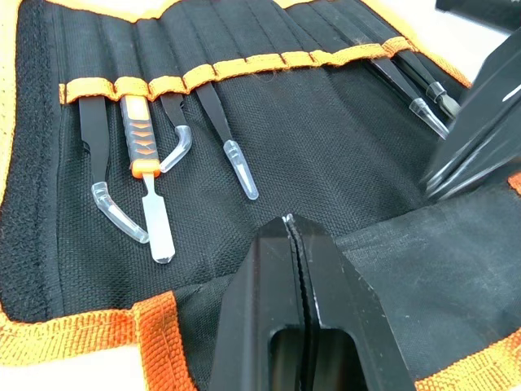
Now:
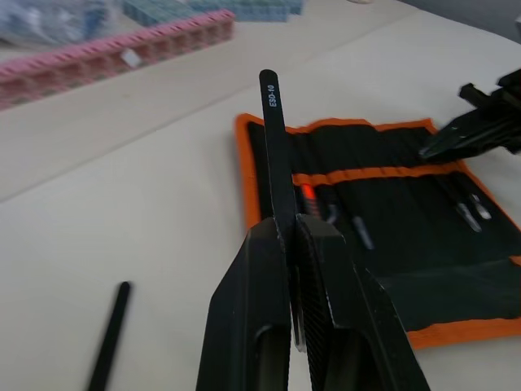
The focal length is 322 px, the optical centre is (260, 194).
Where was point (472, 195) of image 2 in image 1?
[435, 84]
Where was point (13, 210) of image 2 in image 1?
out of view
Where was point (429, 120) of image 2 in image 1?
out of view
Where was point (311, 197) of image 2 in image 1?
[143, 117]
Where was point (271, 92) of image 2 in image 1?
out of view
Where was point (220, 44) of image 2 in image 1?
out of view
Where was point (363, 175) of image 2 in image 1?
[247, 69]
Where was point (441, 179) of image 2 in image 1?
[383, 64]
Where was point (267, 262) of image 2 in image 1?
on the gripper
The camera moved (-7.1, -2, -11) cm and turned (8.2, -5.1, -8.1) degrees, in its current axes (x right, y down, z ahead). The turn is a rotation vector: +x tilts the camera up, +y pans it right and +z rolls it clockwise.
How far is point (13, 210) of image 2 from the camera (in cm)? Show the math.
In image 1: out of view, so can't triangulate
Estimated depth: about 22.7 cm
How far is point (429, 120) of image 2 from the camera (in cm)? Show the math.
In image 1: out of view, so can't triangulate
Estimated depth: about 33.2 cm
